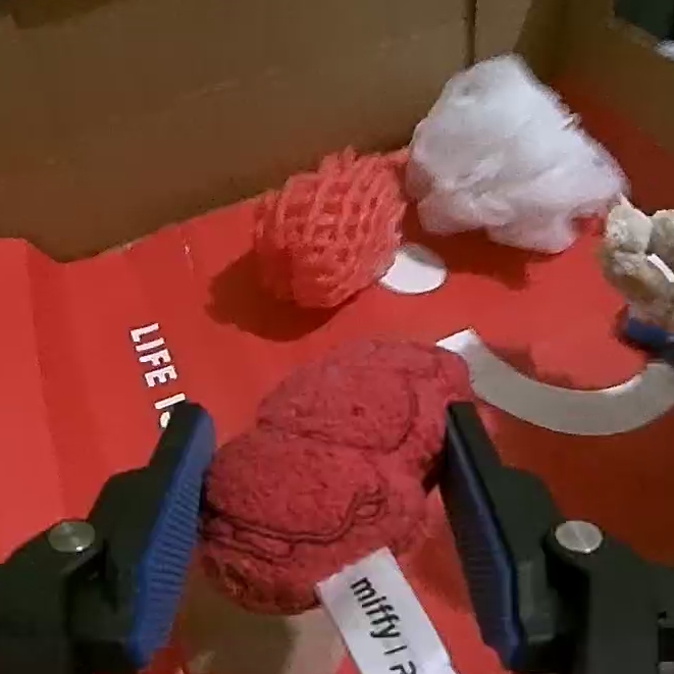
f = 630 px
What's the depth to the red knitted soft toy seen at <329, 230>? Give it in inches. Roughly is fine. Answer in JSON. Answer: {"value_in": 9}
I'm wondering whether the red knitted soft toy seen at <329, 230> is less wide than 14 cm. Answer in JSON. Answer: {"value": true}
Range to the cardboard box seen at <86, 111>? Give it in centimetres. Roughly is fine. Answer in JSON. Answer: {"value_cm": 25}
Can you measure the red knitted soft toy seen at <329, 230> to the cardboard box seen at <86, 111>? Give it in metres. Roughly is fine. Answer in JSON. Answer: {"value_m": 0.12}
